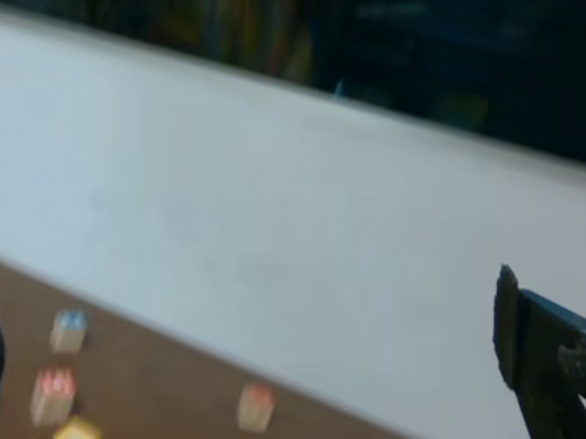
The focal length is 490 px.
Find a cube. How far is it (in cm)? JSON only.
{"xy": [53, 399], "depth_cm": 44.6}
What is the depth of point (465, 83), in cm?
60.6
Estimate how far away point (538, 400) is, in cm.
8.4
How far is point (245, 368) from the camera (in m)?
0.657
